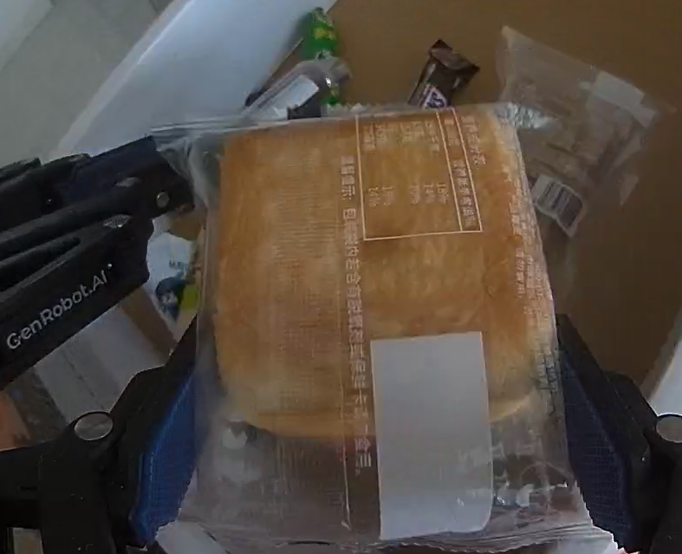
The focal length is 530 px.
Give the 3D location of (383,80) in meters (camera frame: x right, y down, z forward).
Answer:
(0.025, -0.119, 0.307)

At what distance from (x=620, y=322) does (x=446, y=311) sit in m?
0.162

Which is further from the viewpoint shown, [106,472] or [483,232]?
[483,232]

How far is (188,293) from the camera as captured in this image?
292 mm

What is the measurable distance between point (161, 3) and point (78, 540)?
0.805 m

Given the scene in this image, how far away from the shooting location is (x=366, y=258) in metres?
0.107

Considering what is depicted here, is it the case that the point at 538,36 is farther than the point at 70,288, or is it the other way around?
the point at 538,36

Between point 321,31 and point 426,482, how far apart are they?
0.297 metres

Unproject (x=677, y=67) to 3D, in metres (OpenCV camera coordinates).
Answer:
(0.191, -0.111, 0.241)

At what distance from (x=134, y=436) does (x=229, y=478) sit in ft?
0.073

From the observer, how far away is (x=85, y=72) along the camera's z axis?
56.29 inches

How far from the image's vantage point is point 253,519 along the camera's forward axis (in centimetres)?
9.3

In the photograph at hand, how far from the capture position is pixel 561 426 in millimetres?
93

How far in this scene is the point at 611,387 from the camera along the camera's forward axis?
0.086 m

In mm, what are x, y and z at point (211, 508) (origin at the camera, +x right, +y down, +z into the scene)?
(-25, 46, 95)

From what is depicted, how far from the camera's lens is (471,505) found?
89 mm

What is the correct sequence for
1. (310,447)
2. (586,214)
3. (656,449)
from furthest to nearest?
1. (586,214)
2. (310,447)
3. (656,449)

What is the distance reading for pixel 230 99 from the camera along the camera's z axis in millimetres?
328

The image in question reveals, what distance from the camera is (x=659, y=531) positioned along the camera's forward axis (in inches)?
2.23

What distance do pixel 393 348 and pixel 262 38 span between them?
0.281 m

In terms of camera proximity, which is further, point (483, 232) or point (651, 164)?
point (651, 164)

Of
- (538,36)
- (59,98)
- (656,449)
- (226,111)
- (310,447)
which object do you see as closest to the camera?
(656,449)
